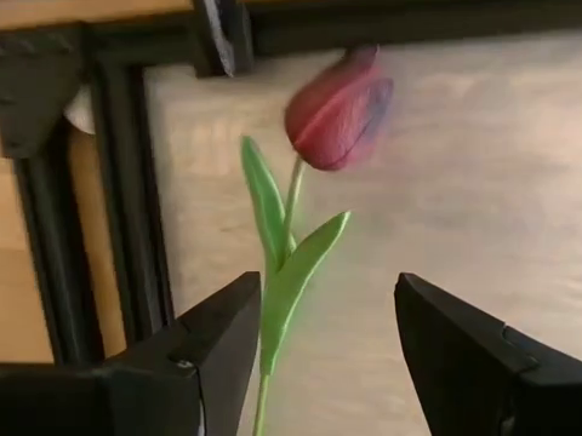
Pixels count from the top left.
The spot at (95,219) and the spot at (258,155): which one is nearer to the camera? spot at (258,155)
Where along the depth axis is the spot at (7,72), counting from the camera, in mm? 187
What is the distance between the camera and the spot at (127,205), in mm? 198
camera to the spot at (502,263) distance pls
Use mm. 167
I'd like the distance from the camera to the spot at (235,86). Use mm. 180
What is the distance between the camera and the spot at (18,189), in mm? 205
